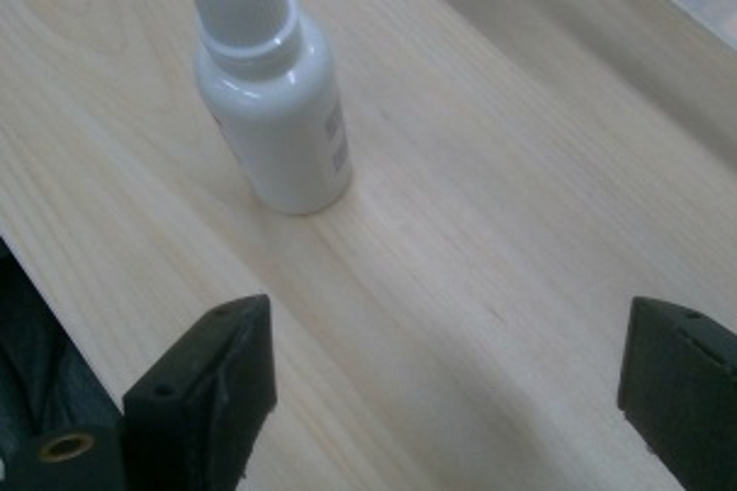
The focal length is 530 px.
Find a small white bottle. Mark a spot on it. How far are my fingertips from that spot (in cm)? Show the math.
Where the fingertips would meet: pixel (439, 322), depth ~ 11.2 cm
Small white bottle: pixel (263, 64), depth ~ 10.7 cm
Forward = object depth - fingertip depth = 10.7 - 11.2 = -0.5 cm
Right of the fingertips ~ -3.6 cm
Down from the fingertips ~ -5.3 cm
Total distance = sqrt(forward**2 + right**2 + down**2) = sqrt((-0.5)**2 + (-3.6)**2 + (-5.3)**2) = 6.4 cm
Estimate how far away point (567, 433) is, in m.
0.141
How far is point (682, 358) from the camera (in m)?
0.082
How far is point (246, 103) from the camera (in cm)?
11.2
